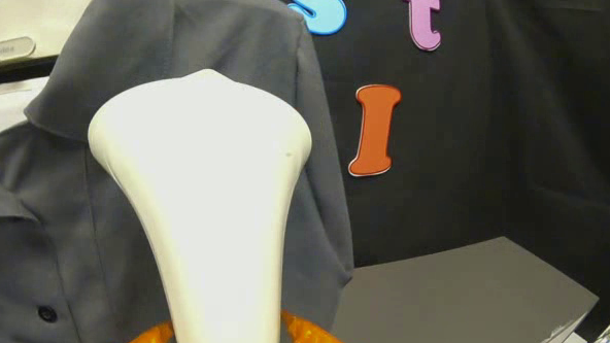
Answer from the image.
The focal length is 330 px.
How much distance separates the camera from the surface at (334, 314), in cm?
27.3

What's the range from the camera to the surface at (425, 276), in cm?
54.5

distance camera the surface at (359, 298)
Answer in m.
0.483

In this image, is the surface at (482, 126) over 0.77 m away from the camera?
yes

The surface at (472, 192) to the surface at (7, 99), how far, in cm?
161.5

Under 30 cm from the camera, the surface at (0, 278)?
yes

